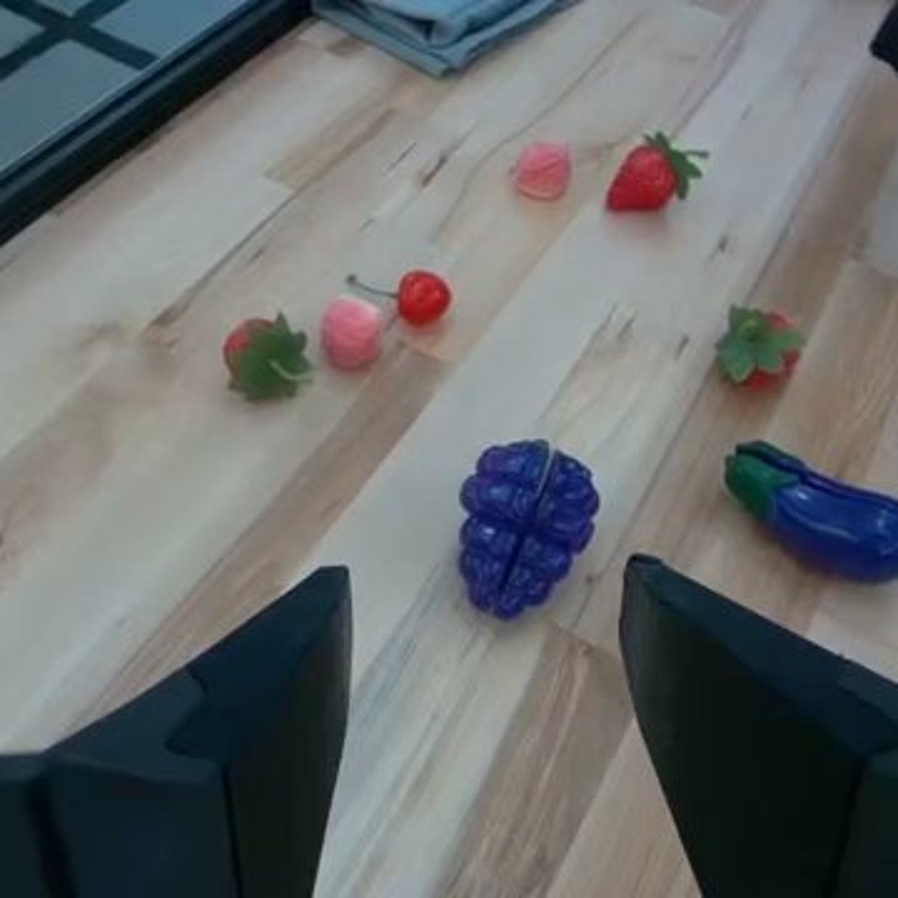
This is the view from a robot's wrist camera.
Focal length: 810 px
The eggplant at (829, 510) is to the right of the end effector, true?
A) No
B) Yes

B

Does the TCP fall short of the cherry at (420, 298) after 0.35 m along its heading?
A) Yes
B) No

B

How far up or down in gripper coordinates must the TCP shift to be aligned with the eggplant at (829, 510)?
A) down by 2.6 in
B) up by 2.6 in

A

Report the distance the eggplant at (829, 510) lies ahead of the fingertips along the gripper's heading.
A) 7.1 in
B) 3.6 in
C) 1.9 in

A

